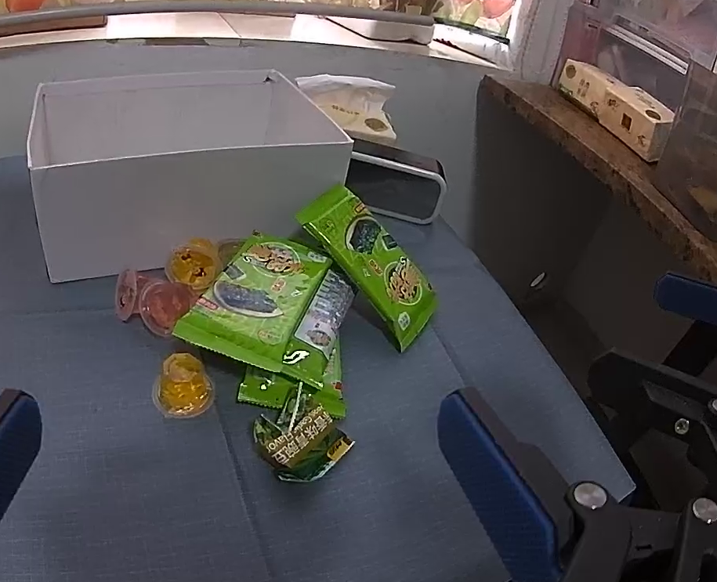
Say which is nearer to the lens: the open white box seen at (173, 173) or the wooden counter seen at (604, 165).
=> The open white box.
What depth does the camera see the blue cloth seen at (95, 535) at?
=> 23.4 cm.
Is the gap between the camera and the small crumpled green packet seen at (304, 443) smaller than 62 cm? True or false?
=> True.
Does pixel (58, 374) or pixel (453, 352) sit farther from the camera?
=> Pixel (453, 352).
